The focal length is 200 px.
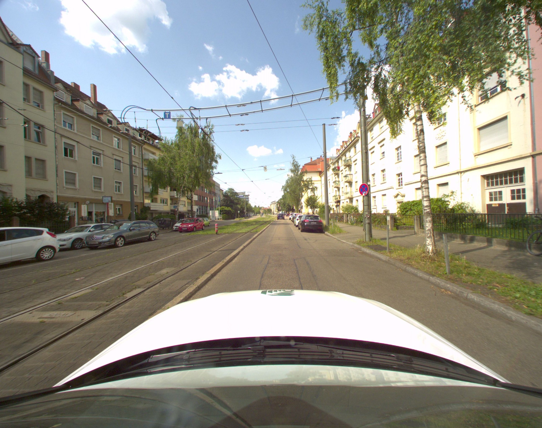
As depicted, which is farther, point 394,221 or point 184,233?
point 184,233

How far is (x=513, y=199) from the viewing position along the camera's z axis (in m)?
13.4

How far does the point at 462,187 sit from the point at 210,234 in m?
19.2

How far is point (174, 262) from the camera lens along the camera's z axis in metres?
6.62

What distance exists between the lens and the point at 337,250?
852 cm

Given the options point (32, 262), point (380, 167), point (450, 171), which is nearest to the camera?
point (32, 262)

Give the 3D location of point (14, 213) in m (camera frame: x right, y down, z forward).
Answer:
(-17.49, 0.02, 13.65)

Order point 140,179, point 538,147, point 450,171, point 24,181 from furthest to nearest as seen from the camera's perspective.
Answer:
point 140,179, point 24,181, point 450,171, point 538,147

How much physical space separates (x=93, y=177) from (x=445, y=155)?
38.1m

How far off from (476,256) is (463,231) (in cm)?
466

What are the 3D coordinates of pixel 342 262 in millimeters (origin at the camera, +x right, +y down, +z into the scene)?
(2139, 1542, 6417)

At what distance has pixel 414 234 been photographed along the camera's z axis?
11083 millimetres

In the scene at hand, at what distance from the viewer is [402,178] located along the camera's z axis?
24132 millimetres

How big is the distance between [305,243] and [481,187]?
13.0 meters

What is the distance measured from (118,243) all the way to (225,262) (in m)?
8.82

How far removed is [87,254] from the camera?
880 centimetres

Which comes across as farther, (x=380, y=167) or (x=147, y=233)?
(x=380, y=167)

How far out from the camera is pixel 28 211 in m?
14.3

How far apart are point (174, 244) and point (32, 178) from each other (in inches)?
786

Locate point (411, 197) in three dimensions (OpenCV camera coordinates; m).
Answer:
(14.07, -1.57, 20.92)

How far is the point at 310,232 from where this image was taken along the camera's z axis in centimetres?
1585

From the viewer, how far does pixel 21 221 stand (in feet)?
45.5

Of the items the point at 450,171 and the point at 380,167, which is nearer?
the point at 450,171
